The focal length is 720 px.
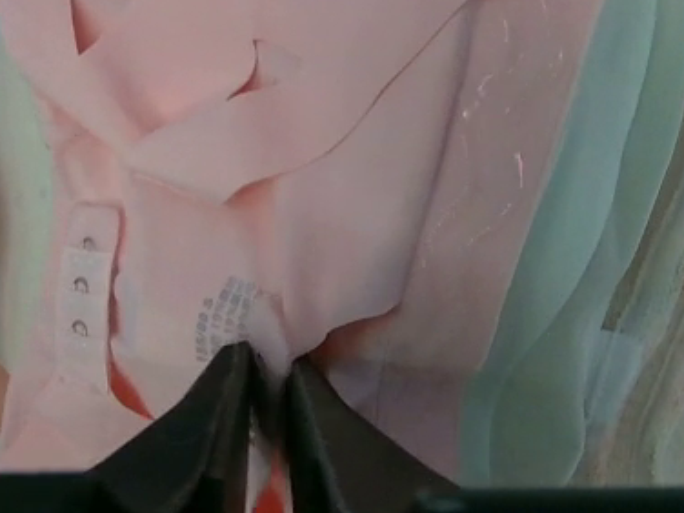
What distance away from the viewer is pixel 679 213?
0.505 feet

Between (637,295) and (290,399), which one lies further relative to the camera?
(637,295)

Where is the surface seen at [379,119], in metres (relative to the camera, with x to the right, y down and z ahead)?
(0.007, -0.025, 0.133)

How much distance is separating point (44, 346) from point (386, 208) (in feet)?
0.33

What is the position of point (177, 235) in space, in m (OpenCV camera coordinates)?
(-0.036, -0.005, 0.153)

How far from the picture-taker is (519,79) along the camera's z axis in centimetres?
12.7

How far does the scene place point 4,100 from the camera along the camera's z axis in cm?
23.4

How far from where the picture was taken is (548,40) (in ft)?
0.41

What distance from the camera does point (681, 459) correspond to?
6.81 inches

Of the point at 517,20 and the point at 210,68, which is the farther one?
the point at 210,68

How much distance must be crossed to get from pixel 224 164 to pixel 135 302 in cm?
4.1

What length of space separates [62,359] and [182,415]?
85 millimetres

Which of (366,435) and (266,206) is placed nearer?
(366,435)

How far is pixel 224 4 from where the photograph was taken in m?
0.15

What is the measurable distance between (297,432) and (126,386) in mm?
64

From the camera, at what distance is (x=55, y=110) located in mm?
171

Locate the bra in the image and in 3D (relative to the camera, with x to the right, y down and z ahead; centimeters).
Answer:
[366,28], at (0.4, -4.2, 13.4)

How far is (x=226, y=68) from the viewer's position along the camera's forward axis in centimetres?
14.7
